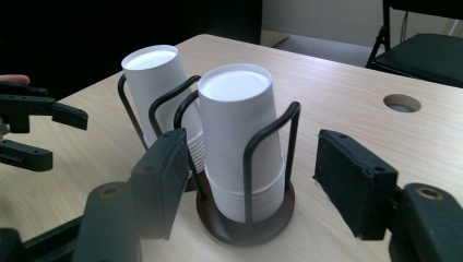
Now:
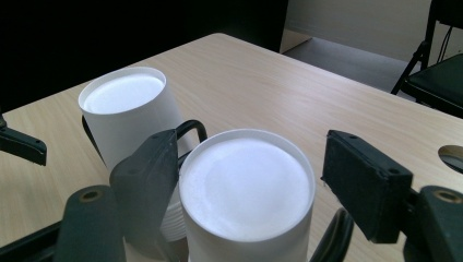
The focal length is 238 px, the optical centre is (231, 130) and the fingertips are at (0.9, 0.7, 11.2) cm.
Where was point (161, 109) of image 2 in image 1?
[175, 68]
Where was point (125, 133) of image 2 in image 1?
[152, 84]
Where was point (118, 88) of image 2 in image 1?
[144, 59]
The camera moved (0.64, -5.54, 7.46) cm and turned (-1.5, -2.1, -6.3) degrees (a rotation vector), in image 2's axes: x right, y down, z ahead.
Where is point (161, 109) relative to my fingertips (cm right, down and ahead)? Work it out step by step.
In image 1: (175, 68)
Lens distortion: small
Without the rotation = (175, 68) rotated by (1.5, 2.1, 6.3) degrees = (191, 56)
Parallax in y = 56 - 109 = -53 px
Pixels from centre = 56 - 130 = -74 px
Depth = (focal length * move down - pixels from centre * move ahead) / parallax = (238 * (-5.54) - (-74) * 7.46) / (-53) = (-1318.52 - (-552.04)) / (-53) = -766.48 / (-53) = 14.5 cm
Right of the camera = (x - centre x) * depth / focal length = (161 - 231) * 14.5 / 238 = -4.3 cm
Down from the camera = (y - centre y) * depth / focal length = (109 - 130) * 14.5 / 238 = -1.3 cm
Offset = (right, down, depth) - fingertips = (-4.3, -1.3, 14.5) - (0.9, 0.7, 11.2) = (-5.2, -2.0, 3.3) cm
Between the fingers? no
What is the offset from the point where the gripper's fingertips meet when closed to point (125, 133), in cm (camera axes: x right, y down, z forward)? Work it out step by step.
In image 1: (152, 84)
Lens distortion: small
Without the rotation = (152, 84) rotated by (1.5, 2.1, 6.3) degrees = (167, 70)
Parallax in y = 70 - 133 = -63 px
Pixels from centre = 70 - 130 = -60 px
Depth = (focal length * move down - pixels from centre * move ahead) / parallax = (238 * (-5.54) - (-60) * 7.46) / (-63) = (-1318.52 - (-447.6)) / (-63) = -870.92 / (-63) = 13.8 cm
Right of the camera = (x - centre x) * depth / focal length = (125 - 231) * 13.8 / 238 = -6.1 cm
Down from the camera = (y - centre y) * depth / focal length = (133 - 130) * 13.8 / 238 = 0.2 cm
Offset = (right, down, depth) - fingertips = (-6.1, 0.2, 13.8) - (0.9, 0.7, 11.2) = (-7.0, -0.5, 2.6) cm
Between the fingers? no
